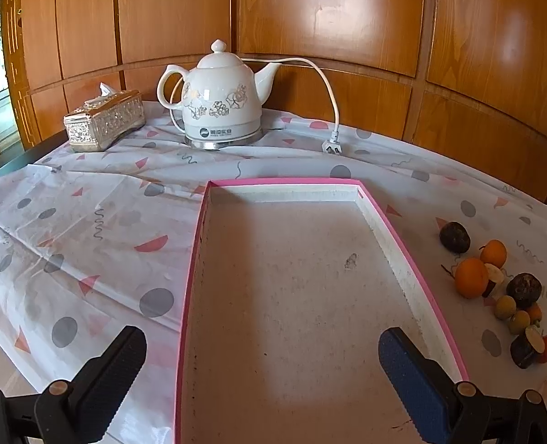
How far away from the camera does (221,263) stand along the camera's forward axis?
249mm

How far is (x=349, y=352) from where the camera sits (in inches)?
7.19

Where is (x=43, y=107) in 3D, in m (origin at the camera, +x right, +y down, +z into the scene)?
(-1.013, -0.546, 0.852)

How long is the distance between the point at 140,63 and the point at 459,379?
86.8cm

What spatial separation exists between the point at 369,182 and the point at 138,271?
1.048 feet

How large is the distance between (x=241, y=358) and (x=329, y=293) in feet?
0.303

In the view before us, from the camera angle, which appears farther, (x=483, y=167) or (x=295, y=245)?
(x=483, y=167)

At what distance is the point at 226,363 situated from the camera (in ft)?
0.565

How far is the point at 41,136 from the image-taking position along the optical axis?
97.9 cm

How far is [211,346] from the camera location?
18.2 centimetres

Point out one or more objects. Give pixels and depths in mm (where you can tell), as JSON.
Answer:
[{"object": "shallow pink-rimmed tray", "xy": [414, 260]}, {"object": "white ceramic kettle", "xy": [218, 102], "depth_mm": 427}, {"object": "tissue box", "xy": [105, 120], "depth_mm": 484}]

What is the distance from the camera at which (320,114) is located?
539 mm

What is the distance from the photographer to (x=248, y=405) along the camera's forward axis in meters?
0.149

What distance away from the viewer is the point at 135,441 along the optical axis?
0.411 ft

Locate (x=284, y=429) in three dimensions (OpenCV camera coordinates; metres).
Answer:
(0.008, 0.126, 0.137)

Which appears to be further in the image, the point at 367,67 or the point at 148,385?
the point at 367,67

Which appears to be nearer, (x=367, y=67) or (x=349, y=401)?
(x=349, y=401)

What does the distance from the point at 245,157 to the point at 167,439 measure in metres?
0.378
